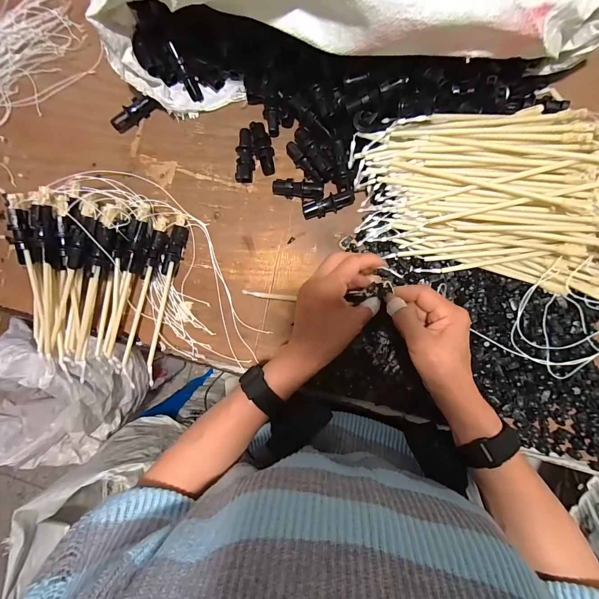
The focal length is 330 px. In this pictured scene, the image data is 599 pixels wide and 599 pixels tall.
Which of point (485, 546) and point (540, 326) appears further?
point (540, 326)

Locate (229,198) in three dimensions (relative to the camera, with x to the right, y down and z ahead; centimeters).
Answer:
(-9.5, -13.7, 44.5)

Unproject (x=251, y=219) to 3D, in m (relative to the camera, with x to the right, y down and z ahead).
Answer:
(-0.065, -0.107, 0.441)

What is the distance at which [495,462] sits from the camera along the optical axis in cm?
29.1

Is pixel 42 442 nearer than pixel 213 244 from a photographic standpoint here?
No

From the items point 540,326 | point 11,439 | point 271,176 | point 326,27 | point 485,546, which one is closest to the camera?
point 485,546

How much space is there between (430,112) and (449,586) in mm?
392

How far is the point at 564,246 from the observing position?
1.156 ft

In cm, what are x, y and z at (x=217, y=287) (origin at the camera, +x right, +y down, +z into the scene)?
(-10.9, -1.6, 43.5)

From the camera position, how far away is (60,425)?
0.752 m

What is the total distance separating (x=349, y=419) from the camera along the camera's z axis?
387 millimetres

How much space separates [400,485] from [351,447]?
106mm

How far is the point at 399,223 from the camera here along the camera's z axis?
395mm

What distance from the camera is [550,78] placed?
39.6 cm

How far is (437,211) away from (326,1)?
0.228 m

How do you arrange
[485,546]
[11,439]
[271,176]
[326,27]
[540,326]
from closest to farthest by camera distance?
[485,546], [326,27], [540,326], [271,176], [11,439]

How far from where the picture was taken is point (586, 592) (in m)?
0.250

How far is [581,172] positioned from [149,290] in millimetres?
511

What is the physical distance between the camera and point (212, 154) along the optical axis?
0.449 m

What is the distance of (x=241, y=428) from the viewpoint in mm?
317

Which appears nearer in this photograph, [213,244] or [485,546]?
[485,546]

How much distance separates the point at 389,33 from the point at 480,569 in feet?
1.366

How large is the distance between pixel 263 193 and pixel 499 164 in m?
0.280
